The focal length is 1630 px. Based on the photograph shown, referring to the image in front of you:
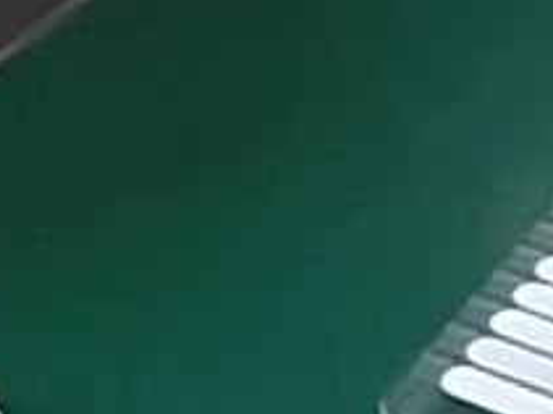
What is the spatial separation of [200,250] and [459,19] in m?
0.13

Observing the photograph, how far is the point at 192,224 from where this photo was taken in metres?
0.43

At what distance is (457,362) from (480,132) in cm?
11.6

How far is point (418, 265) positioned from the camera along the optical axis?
0.42 meters

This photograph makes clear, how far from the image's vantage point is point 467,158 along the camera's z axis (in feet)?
1.48

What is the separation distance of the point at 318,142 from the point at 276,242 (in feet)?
0.13

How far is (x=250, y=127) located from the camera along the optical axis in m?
0.46

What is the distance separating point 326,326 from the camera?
1.311 feet

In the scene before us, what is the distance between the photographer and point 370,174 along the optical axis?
0.44 meters

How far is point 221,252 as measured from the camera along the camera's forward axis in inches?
16.67

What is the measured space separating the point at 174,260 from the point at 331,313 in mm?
45

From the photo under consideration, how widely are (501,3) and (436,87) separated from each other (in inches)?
2.17

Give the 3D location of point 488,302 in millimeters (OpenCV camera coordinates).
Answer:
(49, 22, 378)

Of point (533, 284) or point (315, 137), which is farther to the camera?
point (315, 137)

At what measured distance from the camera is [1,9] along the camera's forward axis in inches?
21.07

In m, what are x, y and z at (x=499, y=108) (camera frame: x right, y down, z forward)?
(0.064, -0.028, 0.469)

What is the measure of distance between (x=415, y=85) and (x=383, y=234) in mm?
65

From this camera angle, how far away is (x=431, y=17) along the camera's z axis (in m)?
0.50

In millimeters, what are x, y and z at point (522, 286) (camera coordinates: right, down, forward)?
(58, 19, 381)
